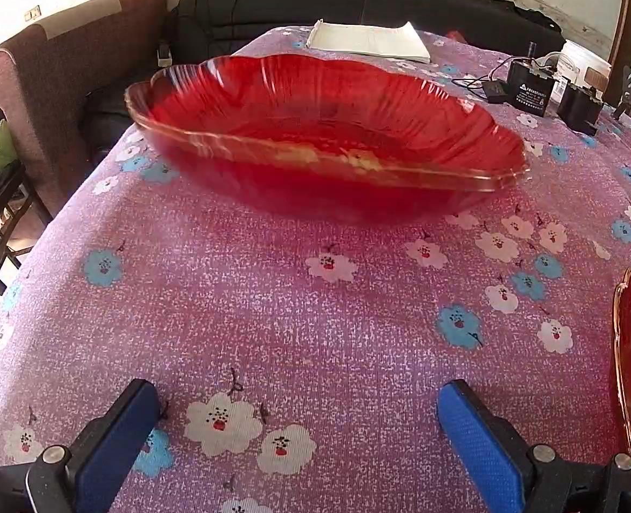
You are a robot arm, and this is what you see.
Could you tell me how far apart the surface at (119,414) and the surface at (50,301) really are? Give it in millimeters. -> about 87 millimeters
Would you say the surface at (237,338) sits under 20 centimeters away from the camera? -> yes
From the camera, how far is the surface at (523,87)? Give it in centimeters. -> about 29.7 centimeters
